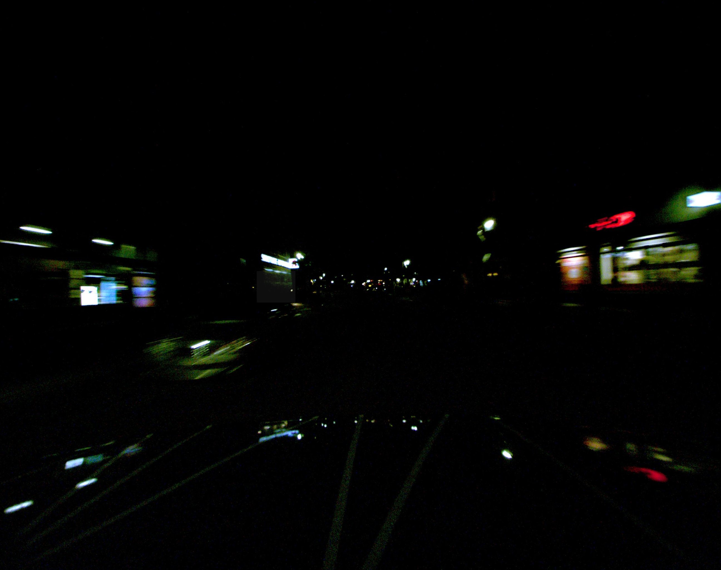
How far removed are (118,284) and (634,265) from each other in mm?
20789

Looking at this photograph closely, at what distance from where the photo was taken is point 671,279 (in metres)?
10.8

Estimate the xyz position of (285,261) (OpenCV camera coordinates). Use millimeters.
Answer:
(-7294, -2518, 24246)

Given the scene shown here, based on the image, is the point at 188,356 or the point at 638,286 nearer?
the point at 188,356

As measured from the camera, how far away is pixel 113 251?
8.94 meters

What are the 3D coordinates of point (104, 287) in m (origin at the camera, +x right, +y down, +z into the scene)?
(-7.38, -0.02, 7.25)

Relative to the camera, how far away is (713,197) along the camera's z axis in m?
8.83

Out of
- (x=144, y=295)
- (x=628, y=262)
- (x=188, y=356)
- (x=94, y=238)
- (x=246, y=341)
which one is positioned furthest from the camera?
(x=628, y=262)

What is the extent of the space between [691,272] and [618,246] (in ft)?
22.8

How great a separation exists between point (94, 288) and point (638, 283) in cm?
2194

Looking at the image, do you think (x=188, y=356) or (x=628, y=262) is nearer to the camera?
(x=188, y=356)

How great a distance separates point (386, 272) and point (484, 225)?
78.5 feet

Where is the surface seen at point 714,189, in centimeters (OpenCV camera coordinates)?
(1227, -340, 882)

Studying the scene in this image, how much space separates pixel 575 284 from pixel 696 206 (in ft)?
21.5

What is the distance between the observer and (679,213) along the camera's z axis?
9743 millimetres

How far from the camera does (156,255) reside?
9.10 m

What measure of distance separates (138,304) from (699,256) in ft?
65.1

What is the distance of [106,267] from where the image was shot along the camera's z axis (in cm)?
731

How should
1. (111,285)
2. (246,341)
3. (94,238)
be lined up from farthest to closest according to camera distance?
1. (111,285)
2. (94,238)
3. (246,341)

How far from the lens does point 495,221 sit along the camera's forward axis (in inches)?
813

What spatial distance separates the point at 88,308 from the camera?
328 inches

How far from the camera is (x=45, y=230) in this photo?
18.8 ft

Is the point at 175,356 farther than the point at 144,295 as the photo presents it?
No
